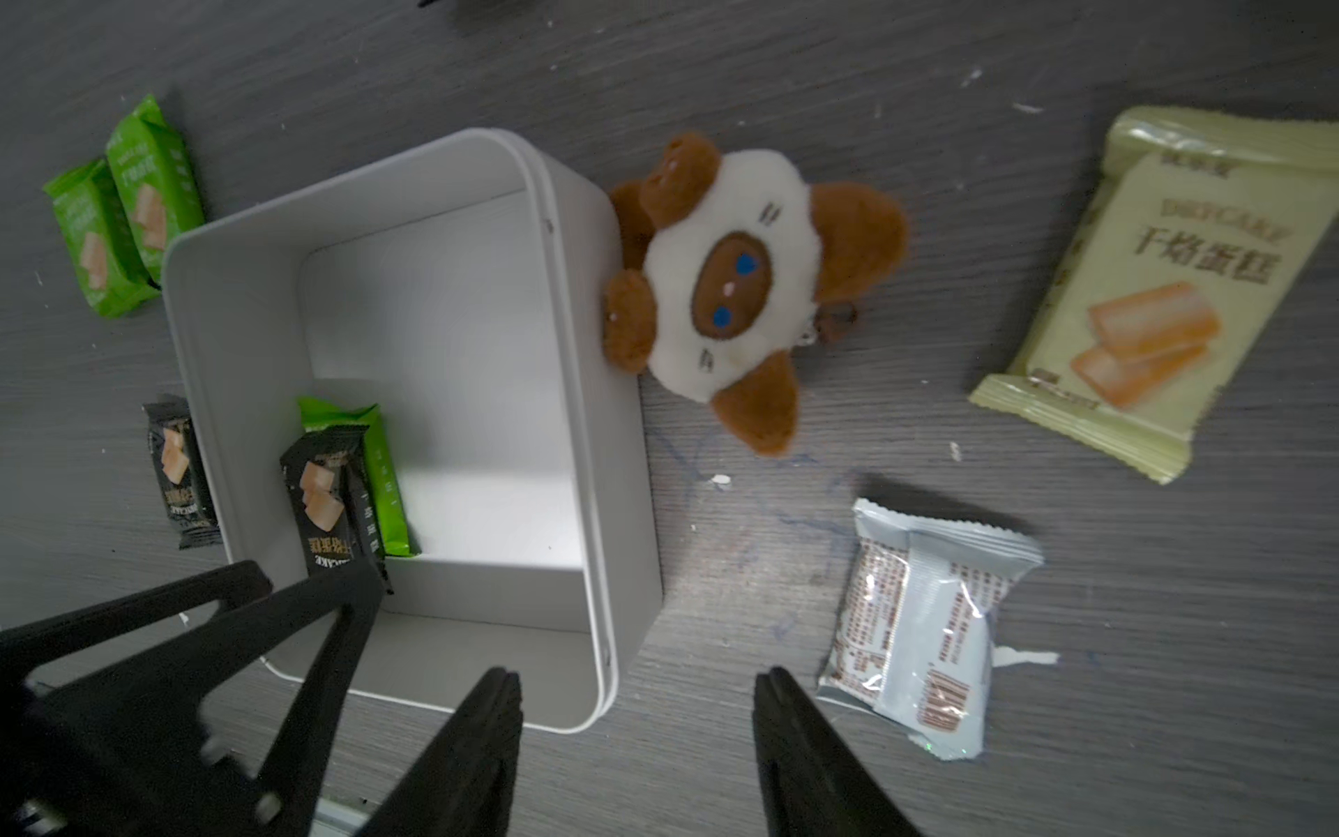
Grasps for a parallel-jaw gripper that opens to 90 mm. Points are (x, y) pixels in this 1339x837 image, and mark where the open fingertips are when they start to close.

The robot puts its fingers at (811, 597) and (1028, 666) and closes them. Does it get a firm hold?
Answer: Yes

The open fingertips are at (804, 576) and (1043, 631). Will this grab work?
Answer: Yes

